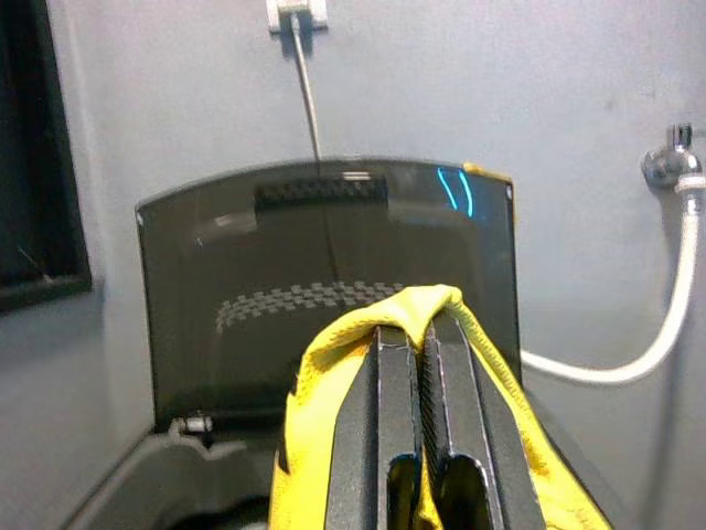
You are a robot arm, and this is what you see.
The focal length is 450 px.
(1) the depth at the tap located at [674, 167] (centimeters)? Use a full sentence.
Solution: From the lens, the tap located at [674, 167] is about 60.9 centimeters away.
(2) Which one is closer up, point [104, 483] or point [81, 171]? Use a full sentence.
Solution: Checking point [104, 483] against point [81, 171], the one with less depth is point [104, 483].
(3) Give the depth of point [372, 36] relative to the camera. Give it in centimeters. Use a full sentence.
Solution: From the viewpoint of this photo, point [372, 36] is 63.8 centimeters away.
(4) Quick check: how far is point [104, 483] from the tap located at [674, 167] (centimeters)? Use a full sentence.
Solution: The distance of point [104, 483] from the tap located at [674, 167] is about 77.8 centimeters.
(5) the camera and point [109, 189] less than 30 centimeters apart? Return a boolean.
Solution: false
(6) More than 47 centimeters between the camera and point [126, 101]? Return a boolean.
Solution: true
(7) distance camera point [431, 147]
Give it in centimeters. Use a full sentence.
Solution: From the lens, point [431, 147] is about 64.3 centimeters away.
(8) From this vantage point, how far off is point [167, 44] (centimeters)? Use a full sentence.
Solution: Measured from the camera, point [167, 44] is 65.7 centimeters away.
